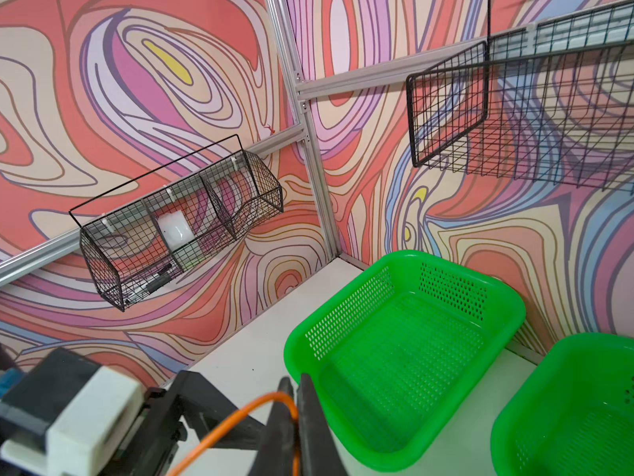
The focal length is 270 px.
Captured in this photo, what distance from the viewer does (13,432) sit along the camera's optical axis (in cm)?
9.3

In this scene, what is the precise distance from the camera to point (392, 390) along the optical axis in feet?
1.591

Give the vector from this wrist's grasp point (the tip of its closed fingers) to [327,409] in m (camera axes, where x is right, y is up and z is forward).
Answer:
(0.024, -0.184, 0.298)

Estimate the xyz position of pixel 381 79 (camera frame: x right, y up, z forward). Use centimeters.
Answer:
(10.9, 25.7, 47.3)

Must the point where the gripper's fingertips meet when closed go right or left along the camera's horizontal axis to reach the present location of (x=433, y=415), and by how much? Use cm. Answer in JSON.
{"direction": "right", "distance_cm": 15.8}

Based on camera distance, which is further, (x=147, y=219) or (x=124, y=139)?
(x=147, y=219)

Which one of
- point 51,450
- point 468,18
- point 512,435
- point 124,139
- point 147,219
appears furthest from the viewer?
point 147,219

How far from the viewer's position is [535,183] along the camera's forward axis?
0.409 metres

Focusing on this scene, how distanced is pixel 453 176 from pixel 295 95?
0.414 m

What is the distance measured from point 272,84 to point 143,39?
10.71 inches

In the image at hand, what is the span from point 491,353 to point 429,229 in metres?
0.247

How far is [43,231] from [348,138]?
0.648 m

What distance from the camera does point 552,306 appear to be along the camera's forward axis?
46.3cm

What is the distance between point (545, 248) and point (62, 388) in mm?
561

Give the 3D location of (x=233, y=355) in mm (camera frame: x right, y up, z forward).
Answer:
(-208, -269, 633)

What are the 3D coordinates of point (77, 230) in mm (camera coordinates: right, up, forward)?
(-460, 13, 466)

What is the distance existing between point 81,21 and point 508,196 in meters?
0.748

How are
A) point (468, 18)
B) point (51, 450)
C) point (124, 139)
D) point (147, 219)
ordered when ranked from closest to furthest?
point (51, 450), point (468, 18), point (124, 139), point (147, 219)

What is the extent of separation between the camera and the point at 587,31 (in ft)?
0.906

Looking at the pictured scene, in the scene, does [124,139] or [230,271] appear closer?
[124,139]

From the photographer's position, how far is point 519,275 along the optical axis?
481mm

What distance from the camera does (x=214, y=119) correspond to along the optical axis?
579mm

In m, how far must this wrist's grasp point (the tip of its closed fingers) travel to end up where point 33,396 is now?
0.106

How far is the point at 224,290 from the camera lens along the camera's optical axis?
70.8 cm

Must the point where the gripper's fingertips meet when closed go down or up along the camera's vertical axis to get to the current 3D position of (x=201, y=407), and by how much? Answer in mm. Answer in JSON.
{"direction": "down", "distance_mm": 65}

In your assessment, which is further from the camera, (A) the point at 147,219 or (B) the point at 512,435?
(A) the point at 147,219

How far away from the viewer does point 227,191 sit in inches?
24.85
